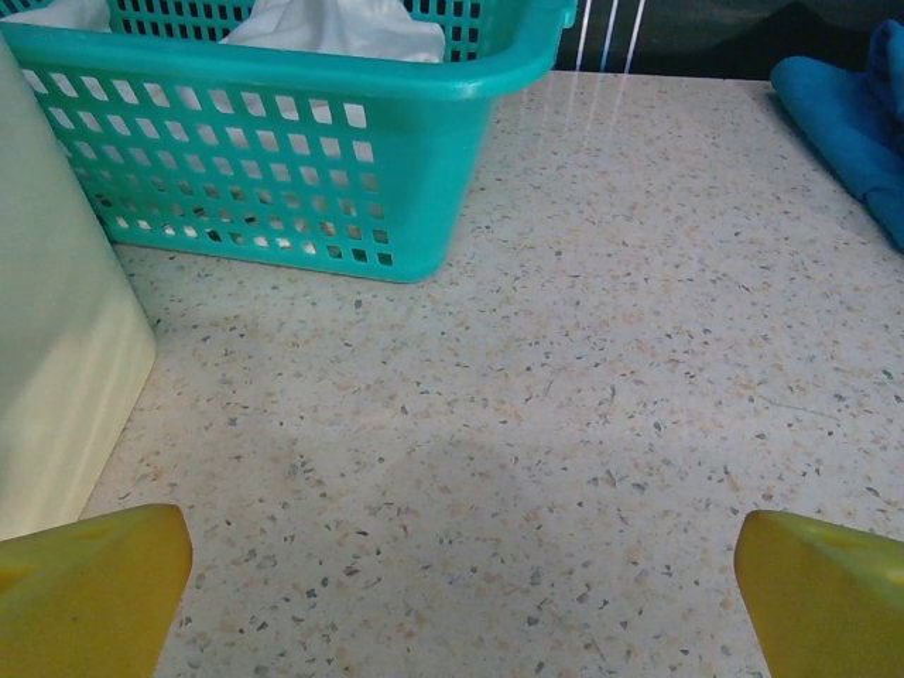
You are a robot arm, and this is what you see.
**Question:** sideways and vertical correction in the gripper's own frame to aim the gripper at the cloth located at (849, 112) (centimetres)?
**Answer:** It's 22.8 centimetres to the right and 4.6 centimetres up in the gripper's frame.

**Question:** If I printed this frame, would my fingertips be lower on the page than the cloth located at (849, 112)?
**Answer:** Yes.

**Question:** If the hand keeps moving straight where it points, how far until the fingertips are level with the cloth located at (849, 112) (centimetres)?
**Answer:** About 28.3 centimetres.

